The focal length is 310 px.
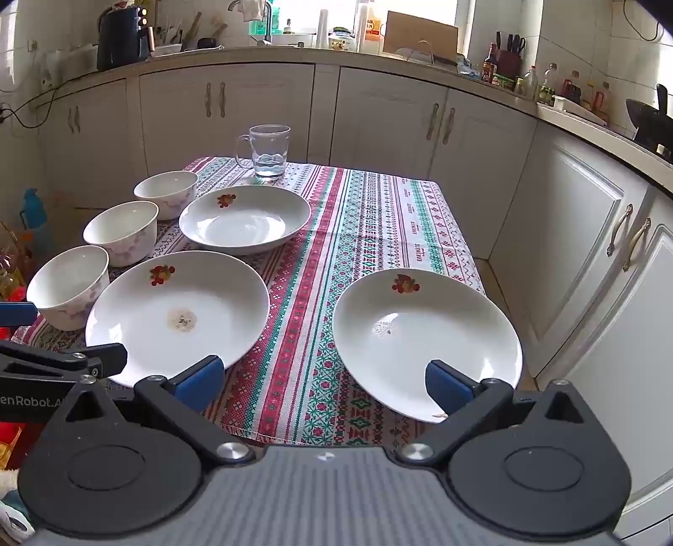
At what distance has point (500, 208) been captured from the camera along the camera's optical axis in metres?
1.12

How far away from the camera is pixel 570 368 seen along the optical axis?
64.4 centimetres

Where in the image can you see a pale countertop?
(420, 63)

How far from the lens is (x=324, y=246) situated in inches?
16.42

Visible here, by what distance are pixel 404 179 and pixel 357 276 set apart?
1.243 ft

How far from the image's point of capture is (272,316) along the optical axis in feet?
1.03

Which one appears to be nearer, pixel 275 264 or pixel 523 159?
pixel 275 264

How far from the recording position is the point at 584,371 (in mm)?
586

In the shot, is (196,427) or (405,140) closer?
(196,427)

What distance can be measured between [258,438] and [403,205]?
18.24 inches

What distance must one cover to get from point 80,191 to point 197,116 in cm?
90.8

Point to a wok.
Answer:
[648, 122]

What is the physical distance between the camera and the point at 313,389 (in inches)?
9.95

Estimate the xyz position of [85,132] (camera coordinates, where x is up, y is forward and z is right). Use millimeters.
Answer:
(787, 1071, -1202)

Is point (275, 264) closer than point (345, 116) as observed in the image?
Yes

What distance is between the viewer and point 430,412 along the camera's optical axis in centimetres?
23.6

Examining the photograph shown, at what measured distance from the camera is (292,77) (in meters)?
0.92

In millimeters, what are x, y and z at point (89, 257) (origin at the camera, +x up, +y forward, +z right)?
(39, 295, -281)

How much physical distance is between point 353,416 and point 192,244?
31.3 cm
